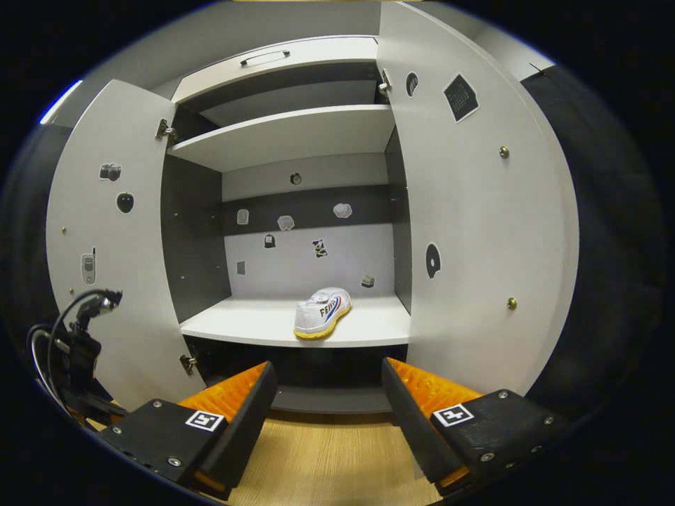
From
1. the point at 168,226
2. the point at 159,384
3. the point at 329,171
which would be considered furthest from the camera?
the point at 329,171

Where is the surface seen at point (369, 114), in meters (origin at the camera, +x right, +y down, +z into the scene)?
(0.065, -0.299, 0.348)

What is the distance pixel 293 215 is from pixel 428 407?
23.73 inches

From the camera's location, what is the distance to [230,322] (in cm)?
41.0

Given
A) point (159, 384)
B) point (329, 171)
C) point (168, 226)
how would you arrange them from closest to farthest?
point (159, 384)
point (168, 226)
point (329, 171)

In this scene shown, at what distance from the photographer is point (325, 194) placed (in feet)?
2.007

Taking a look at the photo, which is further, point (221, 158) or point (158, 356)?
point (221, 158)

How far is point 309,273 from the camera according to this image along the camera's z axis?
0.631 metres

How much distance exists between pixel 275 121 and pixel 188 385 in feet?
2.134

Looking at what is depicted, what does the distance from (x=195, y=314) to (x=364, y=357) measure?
0.459m

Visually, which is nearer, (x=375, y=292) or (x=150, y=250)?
(x=150, y=250)

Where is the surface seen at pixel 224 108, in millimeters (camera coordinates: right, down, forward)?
(-304, -462, 442)

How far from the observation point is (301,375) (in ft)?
1.567

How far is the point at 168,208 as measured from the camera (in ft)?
1.216

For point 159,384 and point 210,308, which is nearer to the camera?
point 159,384

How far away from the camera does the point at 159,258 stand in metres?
0.336

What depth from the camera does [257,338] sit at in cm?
35.1

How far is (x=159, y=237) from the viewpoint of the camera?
336 mm

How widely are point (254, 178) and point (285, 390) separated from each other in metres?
0.659

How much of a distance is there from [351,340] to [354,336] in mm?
17

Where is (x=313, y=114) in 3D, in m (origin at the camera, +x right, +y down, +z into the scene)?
(-0.039, -0.290, 0.340)

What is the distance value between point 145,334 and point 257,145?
51.3 cm

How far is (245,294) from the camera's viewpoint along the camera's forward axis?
62.3 centimetres
